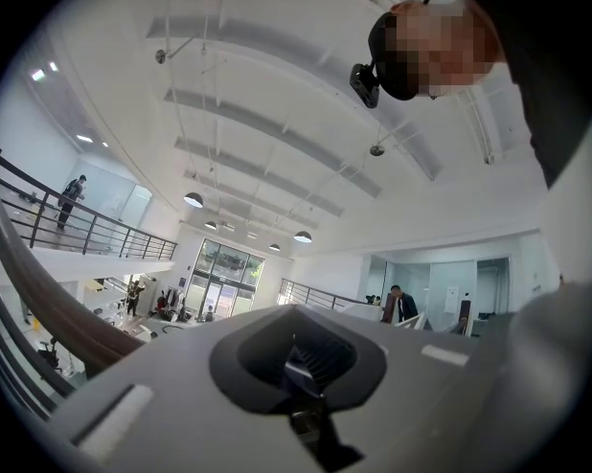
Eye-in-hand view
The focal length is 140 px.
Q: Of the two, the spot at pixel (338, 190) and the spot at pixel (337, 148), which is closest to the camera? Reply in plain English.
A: The spot at pixel (337, 148) is closer to the camera.
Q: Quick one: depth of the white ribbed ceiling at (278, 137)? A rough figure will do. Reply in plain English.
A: The camera is 2.4 metres from the white ribbed ceiling at (278, 137).
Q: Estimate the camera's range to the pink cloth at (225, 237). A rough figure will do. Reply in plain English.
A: I don't see the pink cloth anywhere in the frame.
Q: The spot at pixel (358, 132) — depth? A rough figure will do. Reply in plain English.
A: Roughly 2.0 metres from the viewpoint.
